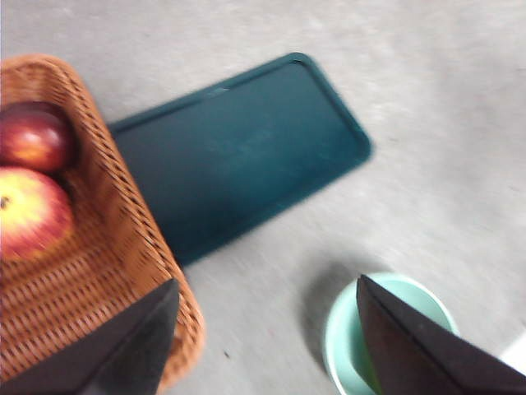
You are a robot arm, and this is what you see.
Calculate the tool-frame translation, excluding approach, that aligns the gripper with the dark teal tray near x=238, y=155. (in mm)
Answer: 34 mm left / 26 mm down.
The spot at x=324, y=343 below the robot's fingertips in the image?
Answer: Yes.
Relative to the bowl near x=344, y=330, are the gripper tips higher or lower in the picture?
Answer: Higher.
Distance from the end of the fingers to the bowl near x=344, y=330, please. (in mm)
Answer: 264 mm.
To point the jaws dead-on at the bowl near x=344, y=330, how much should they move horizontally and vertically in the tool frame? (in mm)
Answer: 71 mm right / 173 mm down.
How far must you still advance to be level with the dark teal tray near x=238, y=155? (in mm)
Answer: 282 mm.
